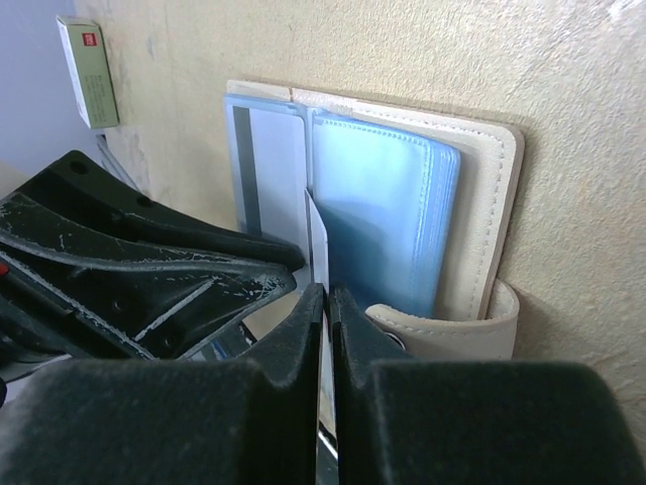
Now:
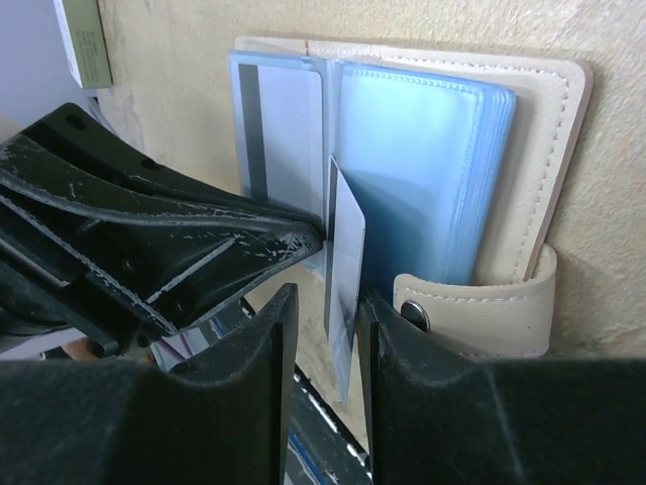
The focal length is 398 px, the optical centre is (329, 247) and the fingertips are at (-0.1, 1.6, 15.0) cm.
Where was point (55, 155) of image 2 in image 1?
[47, 208]
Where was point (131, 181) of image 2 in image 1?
[127, 219]
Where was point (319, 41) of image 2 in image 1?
[301, 90]
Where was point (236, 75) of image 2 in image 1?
[231, 116]
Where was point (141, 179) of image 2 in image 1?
[136, 216]
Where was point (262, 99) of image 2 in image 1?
[254, 139]
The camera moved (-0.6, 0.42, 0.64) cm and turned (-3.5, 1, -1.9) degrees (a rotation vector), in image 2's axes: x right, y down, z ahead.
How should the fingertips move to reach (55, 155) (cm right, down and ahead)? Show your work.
In image 1: (47, 208)
Lens distortion: too large to triangulate
Depth ≈ 14.6 cm
Right of the camera ≈ -10.2 cm
Down from the camera ≈ -3.5 cm
From the fingertips = (right, down, depth) - fingertips = (-10.2, -3.5, 14.6) - (-0.1, 1.6, 15.0) = (-10.1, -5.1, -0.4) cm
Between the fingers? no
